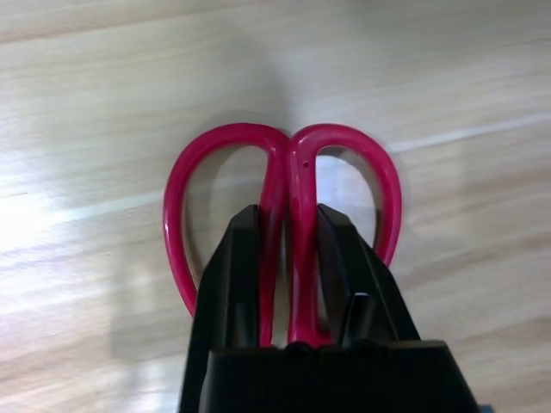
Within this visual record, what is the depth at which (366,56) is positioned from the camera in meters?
0.135

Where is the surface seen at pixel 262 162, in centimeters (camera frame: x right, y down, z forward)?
(-0.5, -1.9, 13.8)

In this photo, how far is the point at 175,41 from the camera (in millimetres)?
132

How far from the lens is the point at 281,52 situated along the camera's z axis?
5.24 inches

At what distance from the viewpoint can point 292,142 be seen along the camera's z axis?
0.124m

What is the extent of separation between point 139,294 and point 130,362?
2.9 centimetres

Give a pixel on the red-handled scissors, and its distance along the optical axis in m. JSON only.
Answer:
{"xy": [284, 194], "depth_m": 0.124}

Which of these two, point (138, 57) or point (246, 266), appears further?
point (138, 57)

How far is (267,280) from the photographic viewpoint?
12.3cm

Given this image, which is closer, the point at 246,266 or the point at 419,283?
the point at 246,266

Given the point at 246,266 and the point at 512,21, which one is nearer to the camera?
the point at 246,266

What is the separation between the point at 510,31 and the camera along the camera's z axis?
0.464 feet

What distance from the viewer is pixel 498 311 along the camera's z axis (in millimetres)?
149

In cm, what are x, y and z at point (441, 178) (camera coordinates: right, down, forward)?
(7.1, -1.3, 14.5)

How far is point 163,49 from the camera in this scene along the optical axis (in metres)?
0.132

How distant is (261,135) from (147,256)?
66mm

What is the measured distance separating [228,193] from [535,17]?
0.147m
